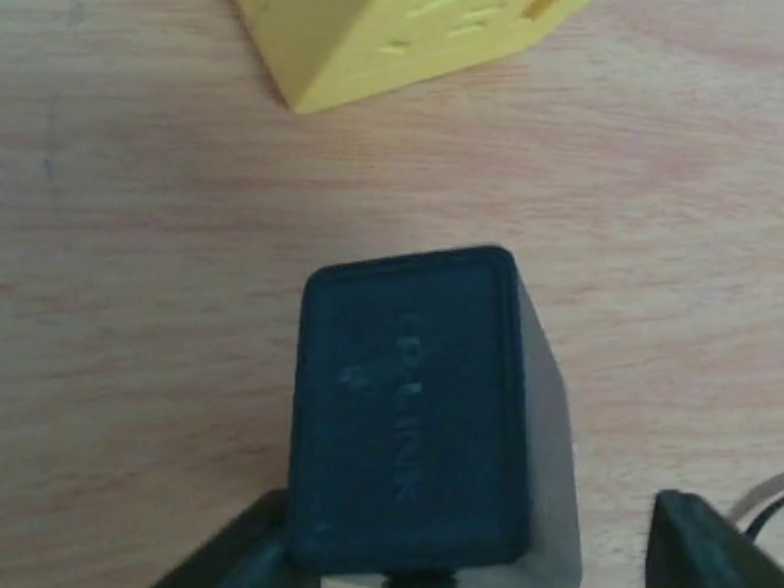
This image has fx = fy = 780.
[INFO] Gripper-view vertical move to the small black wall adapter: up
